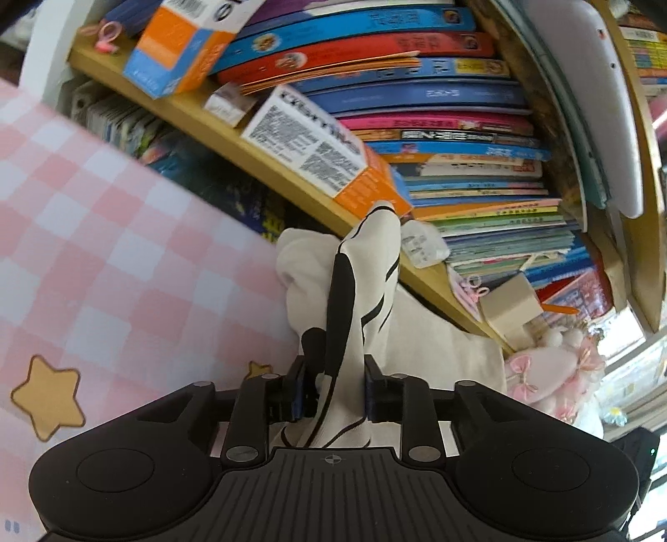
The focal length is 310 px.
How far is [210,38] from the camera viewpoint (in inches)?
5.41

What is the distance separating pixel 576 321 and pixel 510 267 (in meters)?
0.203

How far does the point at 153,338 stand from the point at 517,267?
40.3 cm

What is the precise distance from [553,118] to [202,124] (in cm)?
28.1

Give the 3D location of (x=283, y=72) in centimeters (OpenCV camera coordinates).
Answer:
(-4.1, -16.9, 20.2)

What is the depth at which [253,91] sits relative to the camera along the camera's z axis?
0.197 metres

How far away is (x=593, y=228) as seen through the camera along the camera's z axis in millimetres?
382

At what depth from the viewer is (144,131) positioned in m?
0.207

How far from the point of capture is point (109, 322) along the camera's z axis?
0.370 ft

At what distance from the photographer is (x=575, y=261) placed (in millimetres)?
358

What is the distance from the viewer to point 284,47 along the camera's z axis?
0.186 meters

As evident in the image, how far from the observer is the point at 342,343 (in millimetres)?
123

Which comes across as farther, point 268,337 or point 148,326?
point 268,337

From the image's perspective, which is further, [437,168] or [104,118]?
[437,168]

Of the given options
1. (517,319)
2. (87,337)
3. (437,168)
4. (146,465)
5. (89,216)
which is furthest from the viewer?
(517,319)

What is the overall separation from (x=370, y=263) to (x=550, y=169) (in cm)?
27.6

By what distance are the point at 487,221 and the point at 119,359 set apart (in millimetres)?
353

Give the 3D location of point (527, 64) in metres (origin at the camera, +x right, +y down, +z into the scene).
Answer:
(0.154, -0.177, 0.164)

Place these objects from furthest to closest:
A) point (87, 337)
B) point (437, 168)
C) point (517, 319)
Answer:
point (517, 319)
point (437, 168)
point (87, 337)

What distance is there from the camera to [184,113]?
0.545 feet

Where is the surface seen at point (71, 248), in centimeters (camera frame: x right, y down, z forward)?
(-12.9, -1.8, 11.1)

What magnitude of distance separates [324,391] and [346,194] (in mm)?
162
